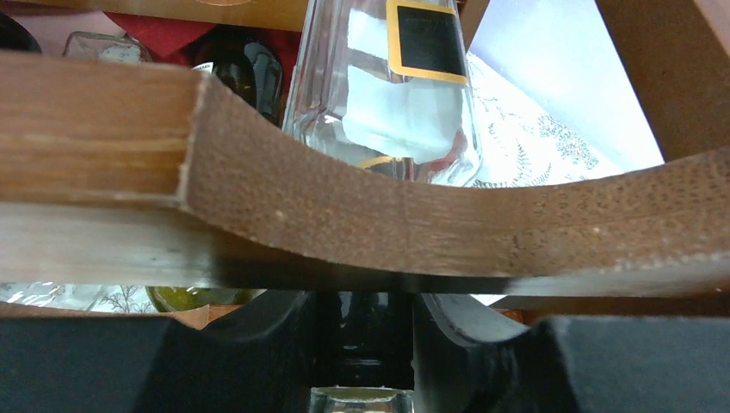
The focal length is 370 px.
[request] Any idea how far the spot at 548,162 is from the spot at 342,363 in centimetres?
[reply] It comes to 35.2 centimetres.
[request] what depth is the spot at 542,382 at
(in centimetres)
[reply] It's roughly 3.9 centimetres from the lens.
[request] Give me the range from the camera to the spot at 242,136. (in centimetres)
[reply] About 4.0 centimetres from the camera.
